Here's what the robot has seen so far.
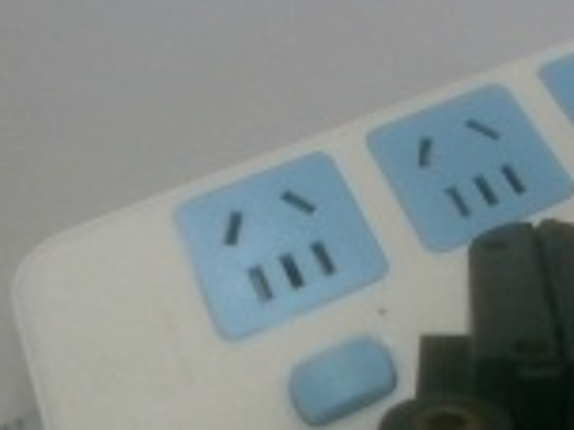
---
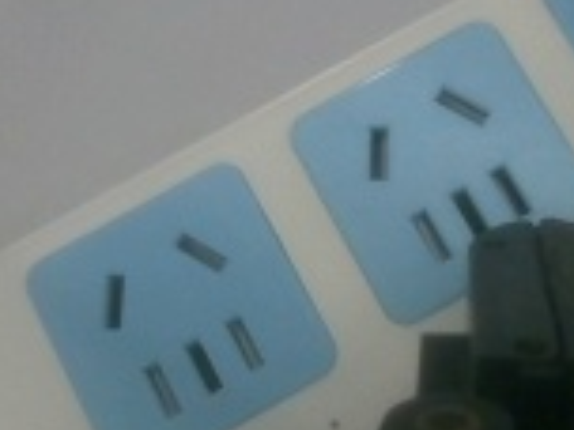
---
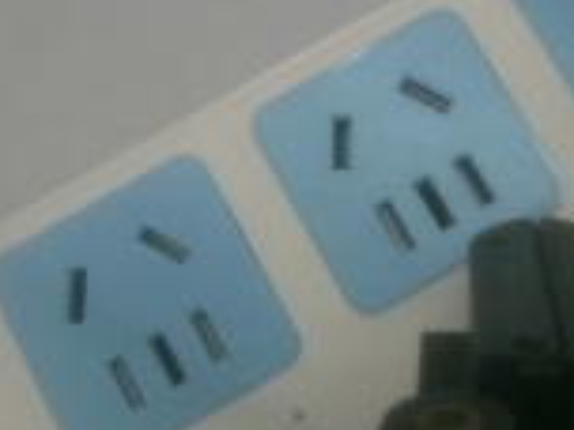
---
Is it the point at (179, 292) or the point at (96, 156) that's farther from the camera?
Seen from the camera, of the point at (179, 292) and the point at (96, 156) the further one is the point at (96, 156).
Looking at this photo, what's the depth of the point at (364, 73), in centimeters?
The range from the camera to the point at (364, 73) is 11.8 centimeters.
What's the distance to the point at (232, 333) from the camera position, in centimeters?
From the viewpoint of this photo, the point at (232, 333) is 11.4 centimeters away.
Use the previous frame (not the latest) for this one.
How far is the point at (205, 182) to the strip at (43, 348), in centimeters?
Measured in 3D, the distance from the point at (205, 182) to the strip at (43, 348) is 3.1 centimeters.
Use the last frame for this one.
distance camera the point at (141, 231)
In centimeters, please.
The camera is separated from the point at (141, 231) by 12.0 centimeters.
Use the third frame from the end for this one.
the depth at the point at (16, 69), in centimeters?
The camera is separated from the point at (16, 69) by 24.3 centimeters.
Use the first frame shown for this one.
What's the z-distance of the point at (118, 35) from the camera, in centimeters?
The distance from the camera to the point at (118, 35) comes out to 24.5 centimeters.
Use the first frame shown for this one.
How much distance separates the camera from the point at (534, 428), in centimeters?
The distance between the lens and the point at (534, 428) is 7.4 centimeters.
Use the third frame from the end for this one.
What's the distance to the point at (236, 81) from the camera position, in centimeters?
Along the camera's viewing axis, the point at (236, 81) is 23.0 centimeters out.
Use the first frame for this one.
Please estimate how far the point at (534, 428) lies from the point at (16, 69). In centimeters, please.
In the real scene, the point at (534, 428) and the point at (16, 69) are separated by 20.2 centimeters, point to point.
